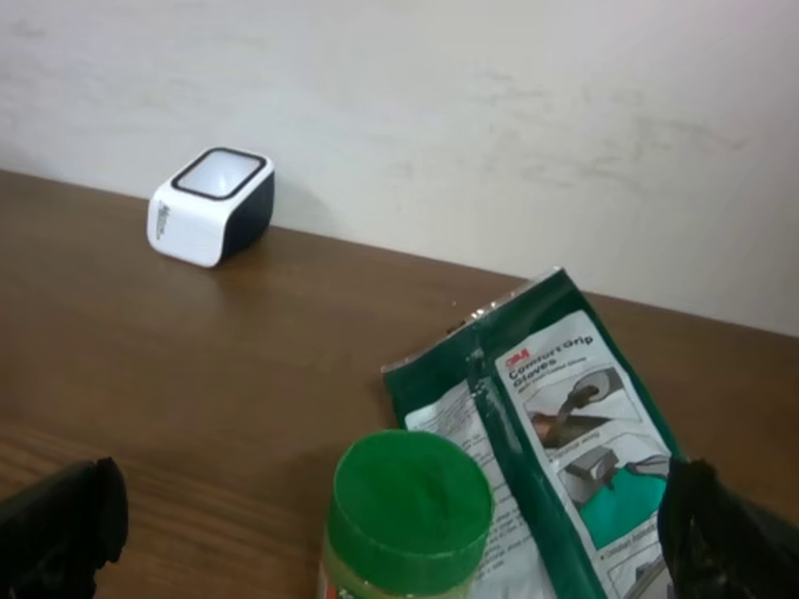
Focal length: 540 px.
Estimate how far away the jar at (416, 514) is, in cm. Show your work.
Real size ≈ 6.3 cm
Endpoints: (328, 514), (491, 514)
Apparent size = 491 - 328 = 163 px
Depth = focal length * real size / apparent size = 540 * 6.3 / 163 = 20.9 cm
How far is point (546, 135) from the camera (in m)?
0.547
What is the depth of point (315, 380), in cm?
40.2
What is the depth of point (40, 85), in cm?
63.5
